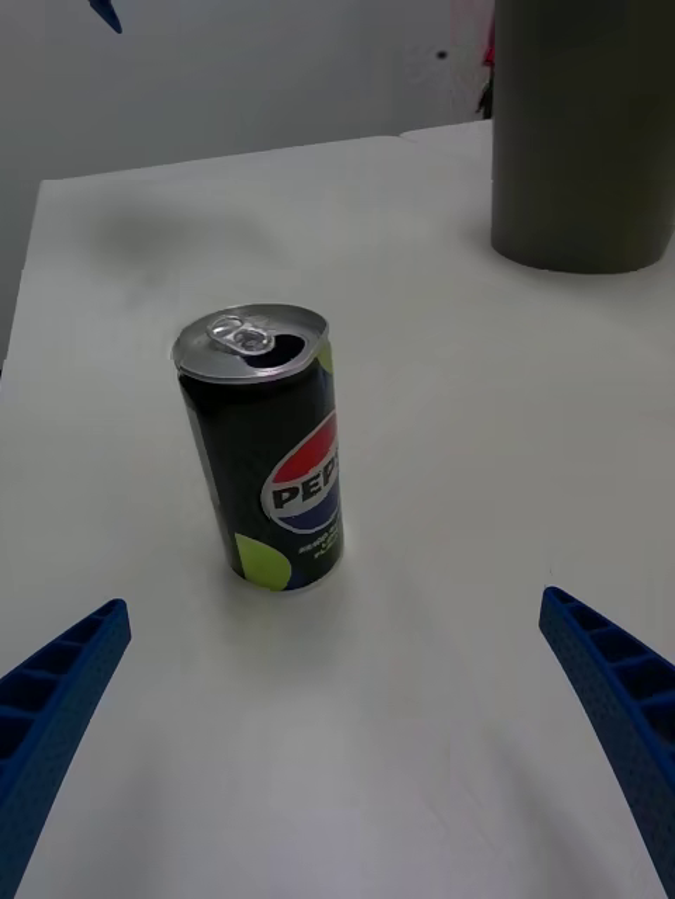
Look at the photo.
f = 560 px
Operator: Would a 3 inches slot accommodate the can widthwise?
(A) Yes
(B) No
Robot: A
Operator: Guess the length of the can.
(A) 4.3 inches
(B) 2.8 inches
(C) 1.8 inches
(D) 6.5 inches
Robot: A
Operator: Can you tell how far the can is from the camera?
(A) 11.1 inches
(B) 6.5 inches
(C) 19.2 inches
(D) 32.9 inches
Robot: B
